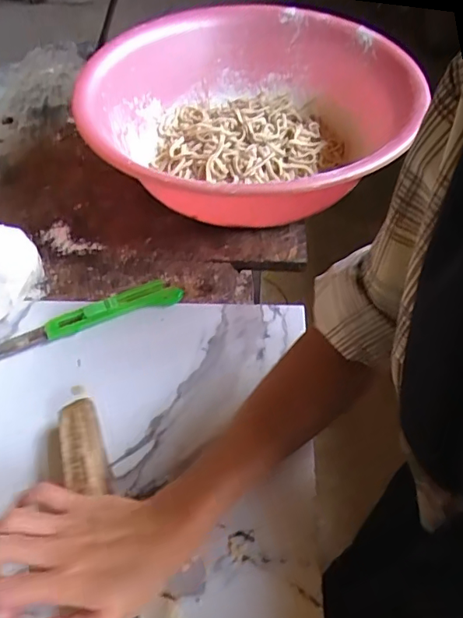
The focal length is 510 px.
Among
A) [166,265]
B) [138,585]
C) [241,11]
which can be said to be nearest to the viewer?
[138,585]

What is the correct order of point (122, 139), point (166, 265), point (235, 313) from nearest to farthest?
point (235, 313) → point (166, 265) → point (122, 139)

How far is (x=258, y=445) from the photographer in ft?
1.252

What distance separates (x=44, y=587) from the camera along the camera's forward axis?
12.79 inches

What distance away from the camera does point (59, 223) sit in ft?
2.083

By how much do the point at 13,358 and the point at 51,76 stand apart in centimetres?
55.5

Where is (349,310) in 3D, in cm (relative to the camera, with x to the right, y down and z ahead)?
(8.6, 0.1, 37.6)

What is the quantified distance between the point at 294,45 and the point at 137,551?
2.315 ft

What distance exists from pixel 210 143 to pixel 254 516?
0.480 metres

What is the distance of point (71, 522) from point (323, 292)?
24.7 cm

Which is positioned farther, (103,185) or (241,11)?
(241,11)

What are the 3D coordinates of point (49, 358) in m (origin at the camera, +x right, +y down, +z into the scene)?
(-0.178, 0.049, 0.504)

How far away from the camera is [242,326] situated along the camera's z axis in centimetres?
53.0

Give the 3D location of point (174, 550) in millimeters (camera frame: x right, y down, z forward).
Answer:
(-39, 165, 354)

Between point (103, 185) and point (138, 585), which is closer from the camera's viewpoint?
point (138, 585)

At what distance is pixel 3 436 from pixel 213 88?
58.2 centimetres

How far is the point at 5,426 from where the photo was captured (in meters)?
0.465

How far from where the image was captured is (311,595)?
385 millimetres

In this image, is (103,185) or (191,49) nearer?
(103,185)

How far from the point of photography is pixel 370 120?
70.9 centimetres

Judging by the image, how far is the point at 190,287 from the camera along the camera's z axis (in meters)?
0.575

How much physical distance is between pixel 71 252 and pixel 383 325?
0.394m

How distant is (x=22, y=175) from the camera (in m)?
0.697
